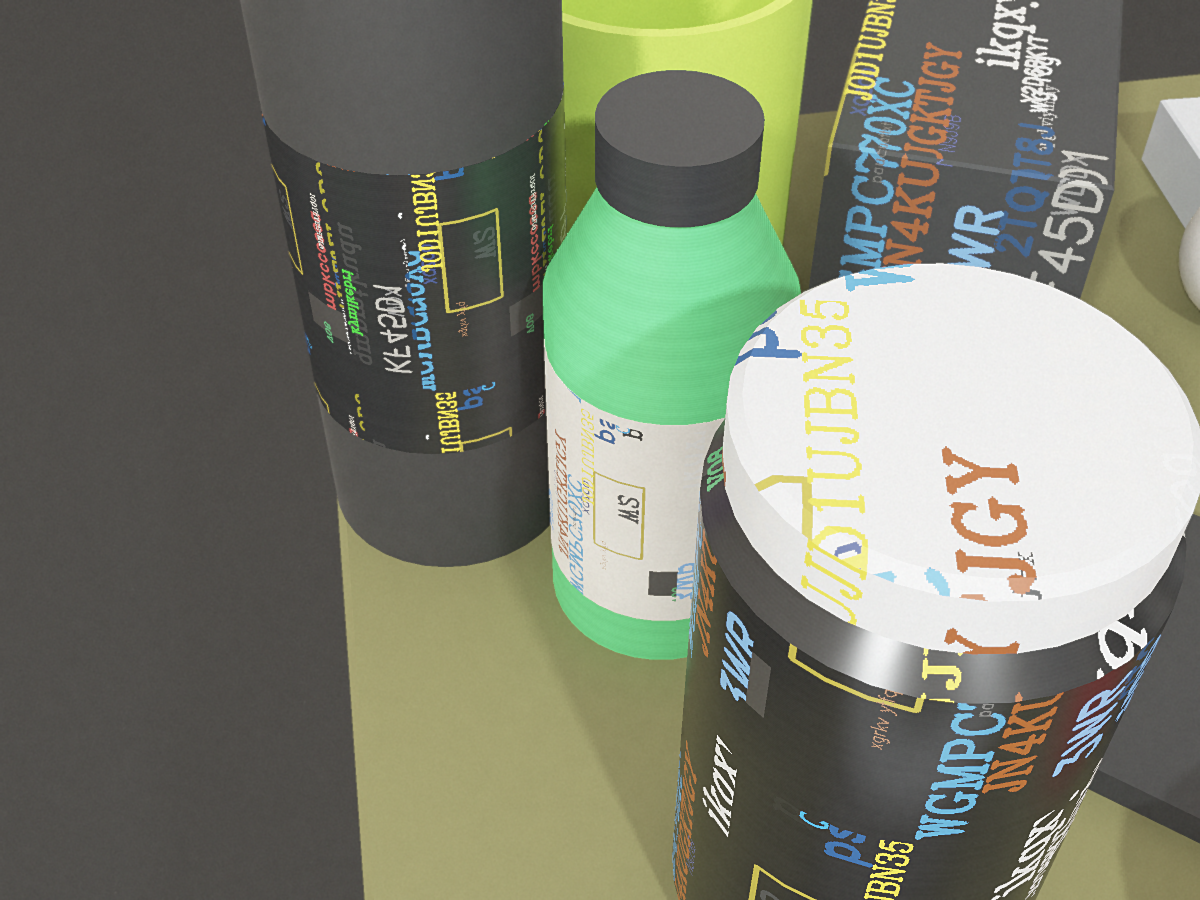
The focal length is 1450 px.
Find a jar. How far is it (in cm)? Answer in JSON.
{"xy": [922, 587], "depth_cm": 17.8}
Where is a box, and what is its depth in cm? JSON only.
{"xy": [974, 139], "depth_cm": 34.8}
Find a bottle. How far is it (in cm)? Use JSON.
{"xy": [651, 347], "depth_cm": 26.6}
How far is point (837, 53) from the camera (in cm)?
219.0
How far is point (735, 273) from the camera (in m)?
0.264
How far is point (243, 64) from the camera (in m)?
2.168
